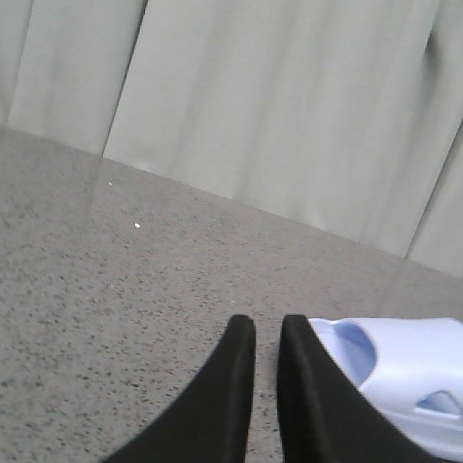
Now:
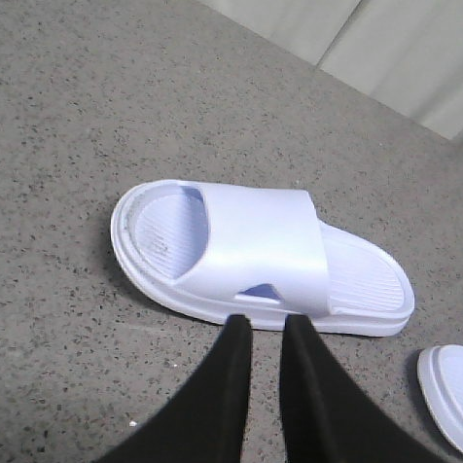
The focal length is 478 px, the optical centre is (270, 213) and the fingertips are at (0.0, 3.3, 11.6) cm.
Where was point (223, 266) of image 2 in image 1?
[397, 373]
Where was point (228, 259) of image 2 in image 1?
[401, 370]
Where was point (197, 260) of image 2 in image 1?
[369, 374]
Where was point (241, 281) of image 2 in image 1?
[418, 388]
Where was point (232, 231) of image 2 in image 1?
[399, 349]
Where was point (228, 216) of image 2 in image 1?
[392, 338]
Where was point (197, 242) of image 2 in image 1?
[361, 369]
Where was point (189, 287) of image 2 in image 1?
[370, 396]
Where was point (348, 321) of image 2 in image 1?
out of view
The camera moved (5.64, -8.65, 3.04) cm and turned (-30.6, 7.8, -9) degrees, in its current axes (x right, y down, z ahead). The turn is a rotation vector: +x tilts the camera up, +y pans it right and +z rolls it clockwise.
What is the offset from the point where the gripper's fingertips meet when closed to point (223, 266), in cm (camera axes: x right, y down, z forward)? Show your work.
In image 1: (397, 373)
Lens distortion: small
Corrected for the turn = (397, 373) rotated by (30.6, -7.8, 9) degrees = (320, 122)
Disparity in y = 122 - 266 = -144 px
Pixels from centre = 122 - 213 = -91 px
Depth = (focal length × move down - pixels from centre × move ahead) / disparity = (478 × (-8.65) - (-91) × 3.04) / (-144) = (-4134.7 - (-276.64)) / (-144) = -3858.06 / (-144) = 26.8 cm
Right of the camera = (x - centre x) × depth / focal length = (223 - 270) × 26.8 / 478 = -2.6 cm
Down from the camera = (y - centre y) × depth / focal length = (266 - 213) × 26.8 / 478 = 3.0 cm
From the fingertips = (right, down, depth) - fingertips = (-2.6, 3.0, 26.8) - (0.0, 3.3, 11.6) = (-2.6, -0.3, 15.2) cm
Is that point where the fingertips would close? no
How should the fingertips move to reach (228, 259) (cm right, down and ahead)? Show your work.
In image 1: (401, 370)
Lens distortion: small
Corrected for the turn = (401, 370) rotated by (30.6, -7.8, 9) degrees = (324, 120)
Disparity in y = 120 - 259 = -139 px
Pixels from centre = 120 - 213 = -93 px
Depth = (focal length × move down - pixels from centre × move ahead) / disparity = (478 × (-8.65) - (-93) × 3.04) / (-139) = (-4134.7 - (-282.72)) / (-139) = -3851.98 / (-139) = 27.7 cm
Right of the camera = (x - centre x) × depth / focal length = (228 - 270) × 27.7 / 478 = -2.4 cm
Down from the camera = (y - centre y) × depth / focal length = (259 - 213) × 27.7 / 478 = 2.7 cm
From the fingertips = (right, down, depth) - fingertips = (-2.4, 2.7, 27.7) - (0.0, 3.3, 11.6) = (-2.4, -0.6, 16.1) cm
Is that point where the fingertips would close? no
